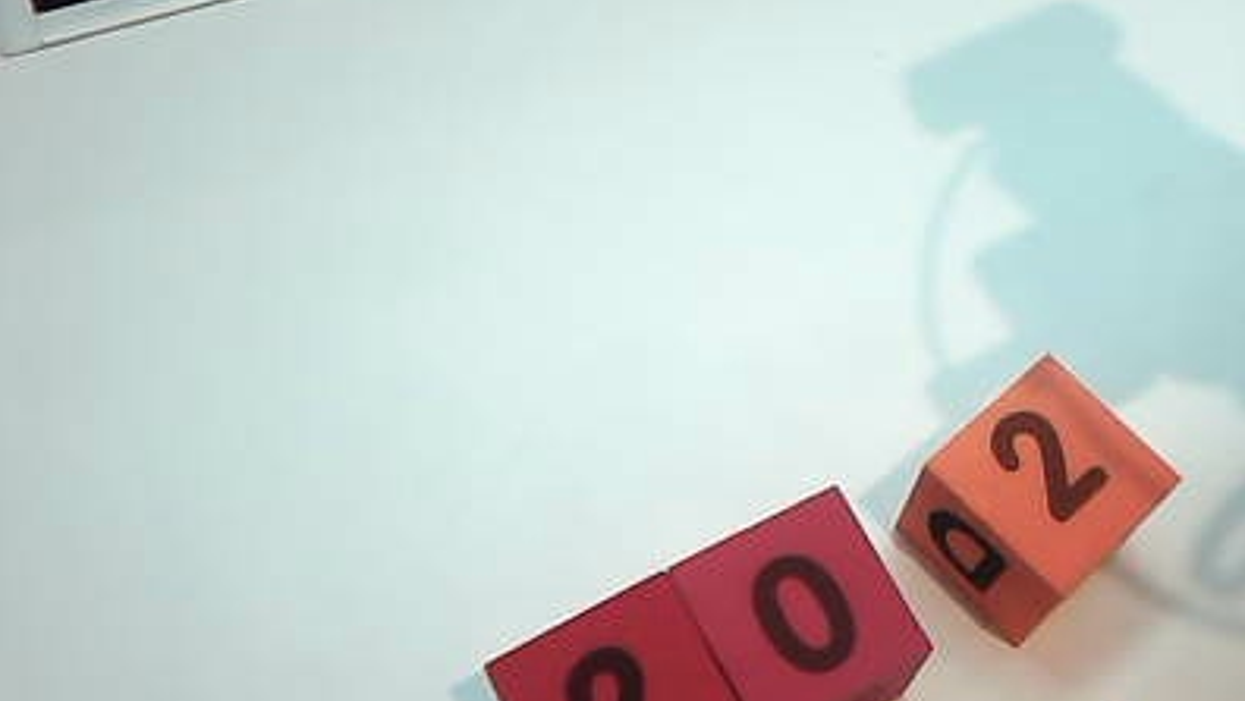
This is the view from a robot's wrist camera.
What is the longest dimension of the orange block near (1045, 482) in mm? Digits only.
=> 70
Determine whether the orange block near (1045, 482) is narrower than 20 mm.
=> no
Distance between the orange block near (1045, 482) and the pinkish-red block near (815, 636) please
In mm, please. Digits only.
=> 76
